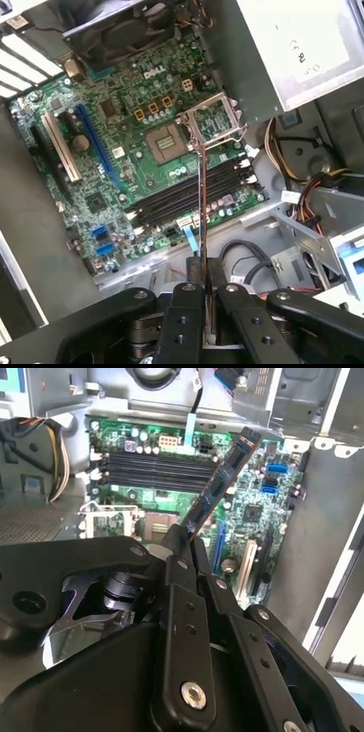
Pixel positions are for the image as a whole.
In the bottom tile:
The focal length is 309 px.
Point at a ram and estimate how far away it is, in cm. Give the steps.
Location: (226, 472)
Edges: (187, 533), (255, 430)
Apparent span = sqrt((255 - 187)^2 + (533 - 430)^2) = 123 px
Actual span ≈ 5.6 cm
Distance = focal length * actual span / apparent span = 309 * 5.6 / 123 = 14.1 cm
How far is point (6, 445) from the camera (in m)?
0.344
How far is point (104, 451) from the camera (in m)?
0.338
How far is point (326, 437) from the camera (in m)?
0.202
